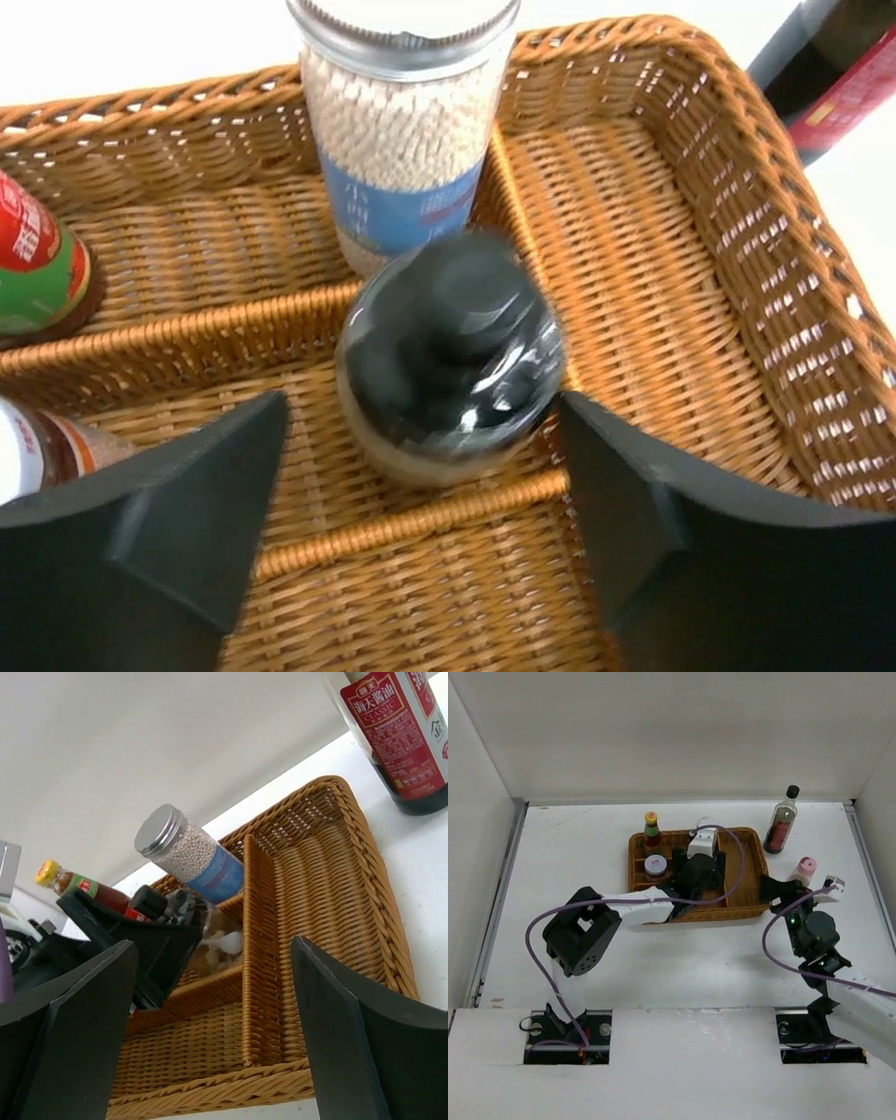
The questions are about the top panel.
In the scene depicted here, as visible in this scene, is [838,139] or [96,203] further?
[838,139]

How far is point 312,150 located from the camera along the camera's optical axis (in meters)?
0.257

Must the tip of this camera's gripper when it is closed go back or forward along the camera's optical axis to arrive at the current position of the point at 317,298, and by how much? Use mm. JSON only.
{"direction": "forward", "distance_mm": 48}

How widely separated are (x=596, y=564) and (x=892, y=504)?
0.173 m

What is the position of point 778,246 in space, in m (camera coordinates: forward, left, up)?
(0.233, -0.147, 0.042)

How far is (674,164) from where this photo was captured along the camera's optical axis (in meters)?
0.279

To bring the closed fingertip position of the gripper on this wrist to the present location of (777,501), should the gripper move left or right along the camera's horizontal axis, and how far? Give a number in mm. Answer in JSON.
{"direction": "right", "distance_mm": 51}

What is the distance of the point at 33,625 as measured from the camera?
2.42 inches

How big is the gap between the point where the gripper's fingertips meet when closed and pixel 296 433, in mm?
102

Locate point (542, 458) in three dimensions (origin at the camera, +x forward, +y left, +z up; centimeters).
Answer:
(23.3, -4.5, -4.9)

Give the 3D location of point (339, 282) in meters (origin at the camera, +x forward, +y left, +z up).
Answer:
(0.257, 0.046, 0.029)

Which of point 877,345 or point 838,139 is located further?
point 838,139

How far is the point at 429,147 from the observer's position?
153 millimetres

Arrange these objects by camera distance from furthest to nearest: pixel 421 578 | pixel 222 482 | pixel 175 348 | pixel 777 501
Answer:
1. pixel 421 578
2. pixel 175 348
3. pixel 222 482
4. pixel 777 501

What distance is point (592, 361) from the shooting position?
25.1 cm

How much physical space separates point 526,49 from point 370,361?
18.1 centimetres

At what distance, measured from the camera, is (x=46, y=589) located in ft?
0.199

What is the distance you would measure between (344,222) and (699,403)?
17.8 cm

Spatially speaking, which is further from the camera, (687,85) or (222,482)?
(687,85)

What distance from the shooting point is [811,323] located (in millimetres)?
225

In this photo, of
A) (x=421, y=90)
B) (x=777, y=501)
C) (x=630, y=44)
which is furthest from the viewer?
(x=630, y=44)

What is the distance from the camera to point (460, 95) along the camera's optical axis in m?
0.137

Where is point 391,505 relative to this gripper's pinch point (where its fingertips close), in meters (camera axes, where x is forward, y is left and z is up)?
(0.078, 0.015, -0.051)

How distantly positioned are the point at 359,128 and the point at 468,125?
30 millimetres

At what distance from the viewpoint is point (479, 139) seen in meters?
0.164

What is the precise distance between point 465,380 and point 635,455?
0.041m

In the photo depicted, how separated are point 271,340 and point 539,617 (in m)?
0.155
